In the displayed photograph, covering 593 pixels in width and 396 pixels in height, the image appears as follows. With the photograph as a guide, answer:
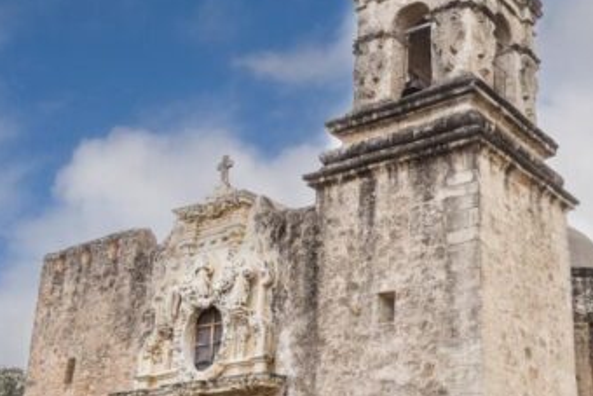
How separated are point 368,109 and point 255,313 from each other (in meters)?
4.20

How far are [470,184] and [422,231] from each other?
1.09 meters

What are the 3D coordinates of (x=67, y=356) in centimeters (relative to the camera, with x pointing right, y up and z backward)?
(-478, -337, -2058)

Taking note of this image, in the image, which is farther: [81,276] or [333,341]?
[81,276]

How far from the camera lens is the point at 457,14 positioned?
16618mm

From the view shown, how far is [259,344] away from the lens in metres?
16.5

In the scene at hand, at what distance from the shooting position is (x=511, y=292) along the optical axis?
48.8 feet

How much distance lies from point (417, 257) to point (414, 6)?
549 centimetres

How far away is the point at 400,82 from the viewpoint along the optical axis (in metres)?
17.6

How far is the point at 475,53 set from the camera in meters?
16.3

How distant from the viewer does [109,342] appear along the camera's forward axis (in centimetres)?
1988

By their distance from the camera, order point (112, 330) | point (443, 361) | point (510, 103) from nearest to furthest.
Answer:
point (443, 361) < point (510, 103) < point (112, 330)

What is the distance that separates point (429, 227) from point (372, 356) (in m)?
2.28

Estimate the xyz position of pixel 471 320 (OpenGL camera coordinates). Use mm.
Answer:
(2649, -1850, -13920)

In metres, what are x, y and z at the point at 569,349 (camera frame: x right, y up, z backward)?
(4.90, -2.74, -16.30)

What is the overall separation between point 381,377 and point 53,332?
921cm

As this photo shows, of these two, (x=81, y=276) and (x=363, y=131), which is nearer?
(x=363, y=131)

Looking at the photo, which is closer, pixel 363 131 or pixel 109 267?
pixel 363 131

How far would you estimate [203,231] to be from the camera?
18840 millimetres

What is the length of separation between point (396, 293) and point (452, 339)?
1.40 metres

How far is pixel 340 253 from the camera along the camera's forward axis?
52.8 feet

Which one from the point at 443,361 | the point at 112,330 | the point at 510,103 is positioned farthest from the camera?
the point at 112,330

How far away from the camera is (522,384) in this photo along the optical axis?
14.6 meters
